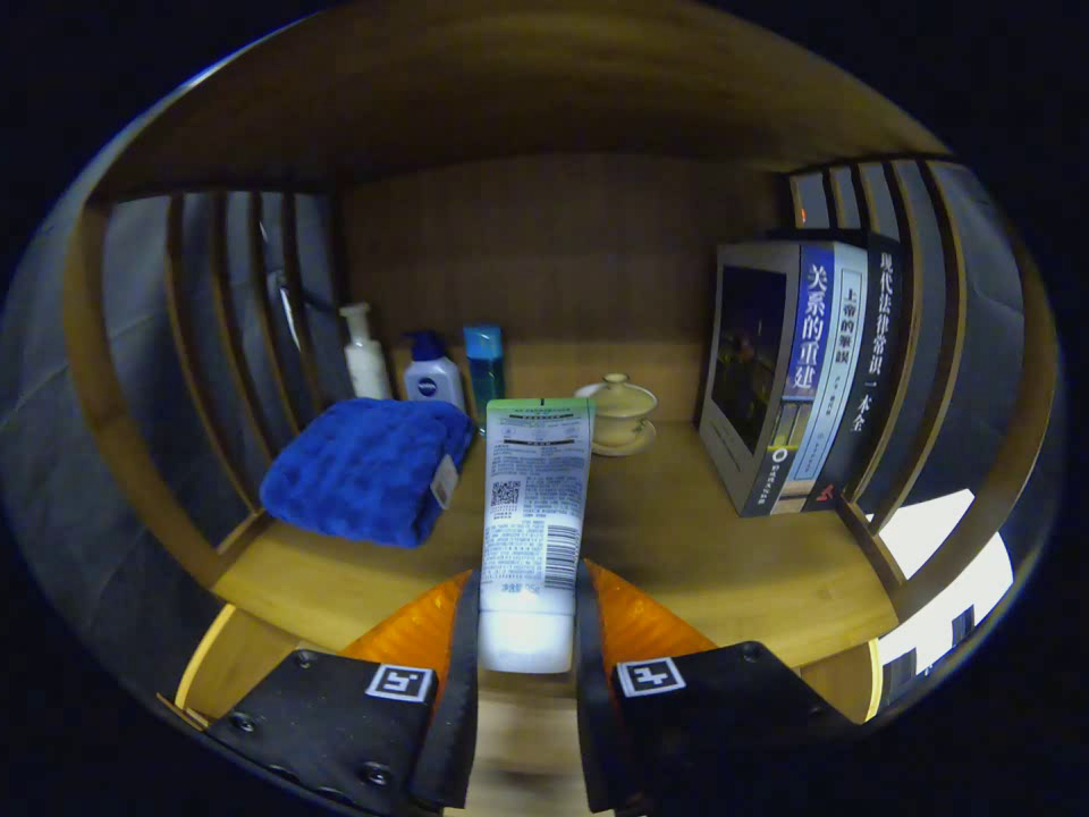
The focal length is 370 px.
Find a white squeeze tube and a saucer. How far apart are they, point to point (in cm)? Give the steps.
White squeeze tube: at (534, 504), depth ≈ 12.9 cm
Saucer: at (626, 449), depth ≈ 36.7 cm
Gap in the image plane ≈ 9.8 cm
Depth gap = 36.7 - 12.9 = 23.8 cm
Straight-line distance = √(gap in the image plane² + depth gap²) = √(9.8² + 23.8²) = 25.7 cm
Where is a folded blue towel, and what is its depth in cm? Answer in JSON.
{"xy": [370, 469], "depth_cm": 29.5}
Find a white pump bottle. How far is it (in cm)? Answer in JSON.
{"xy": [364, 355], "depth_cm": 42.6}
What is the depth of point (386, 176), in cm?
33.8
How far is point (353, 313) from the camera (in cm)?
40.2
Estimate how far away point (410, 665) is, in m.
0.072
